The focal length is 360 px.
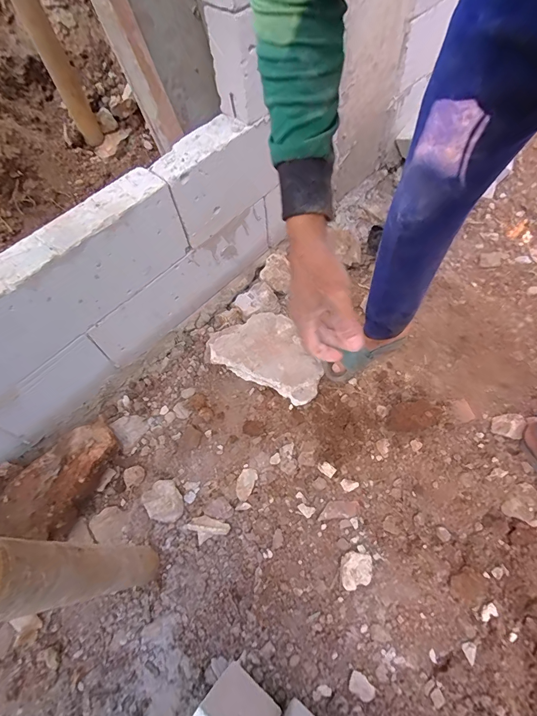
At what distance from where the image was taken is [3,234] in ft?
3.489

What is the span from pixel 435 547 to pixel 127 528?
26.49 inches

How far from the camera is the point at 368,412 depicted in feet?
3.031

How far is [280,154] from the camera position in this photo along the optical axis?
1.159 feet

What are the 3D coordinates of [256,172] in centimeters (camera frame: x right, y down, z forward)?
(-3.1, -49.0, 96.0)

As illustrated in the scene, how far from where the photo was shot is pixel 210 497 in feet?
2.851

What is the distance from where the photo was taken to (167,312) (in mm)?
1006

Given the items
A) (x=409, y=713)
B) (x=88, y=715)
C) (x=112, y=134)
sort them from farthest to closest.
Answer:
(x=112, y=134) > (x=88, y=715) > (x=409, y=713)

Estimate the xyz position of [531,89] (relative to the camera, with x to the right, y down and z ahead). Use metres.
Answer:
(0.312, -0.318, 0.430)

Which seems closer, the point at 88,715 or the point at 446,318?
the point at 88,715

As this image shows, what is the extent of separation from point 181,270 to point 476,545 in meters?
0.915

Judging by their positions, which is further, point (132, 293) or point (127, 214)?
point (132, 293)

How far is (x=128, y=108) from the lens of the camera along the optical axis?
124.9cm

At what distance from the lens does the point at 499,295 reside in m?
1.158

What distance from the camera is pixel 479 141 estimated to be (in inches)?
19.43

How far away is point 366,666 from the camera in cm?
61.2

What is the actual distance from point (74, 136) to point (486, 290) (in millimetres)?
1432

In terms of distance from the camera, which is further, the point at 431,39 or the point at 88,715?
the point at 431,39

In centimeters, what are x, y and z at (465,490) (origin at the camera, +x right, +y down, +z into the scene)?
(42.6, 28.7, 78.6)

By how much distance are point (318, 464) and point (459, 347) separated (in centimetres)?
52.6

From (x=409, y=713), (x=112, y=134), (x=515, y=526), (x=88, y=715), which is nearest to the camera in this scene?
(x=409, y=713)

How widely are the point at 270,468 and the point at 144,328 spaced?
493 millimetres

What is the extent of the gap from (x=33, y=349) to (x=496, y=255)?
141.7 cm
